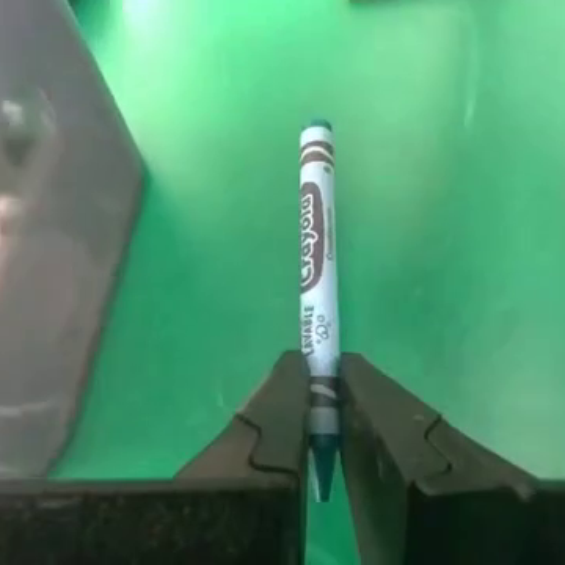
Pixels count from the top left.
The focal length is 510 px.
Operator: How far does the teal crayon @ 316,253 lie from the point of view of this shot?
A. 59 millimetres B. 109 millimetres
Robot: B. 109 millimetres
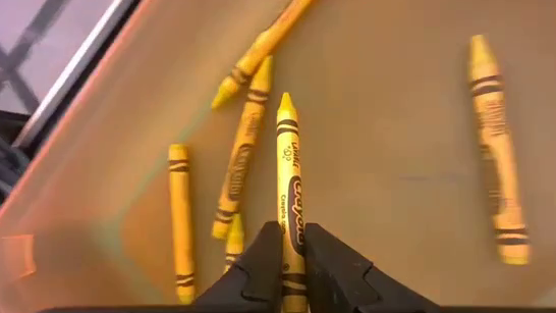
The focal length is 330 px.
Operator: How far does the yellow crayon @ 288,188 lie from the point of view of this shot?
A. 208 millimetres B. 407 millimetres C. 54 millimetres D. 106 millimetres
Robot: D. 106 millimetres
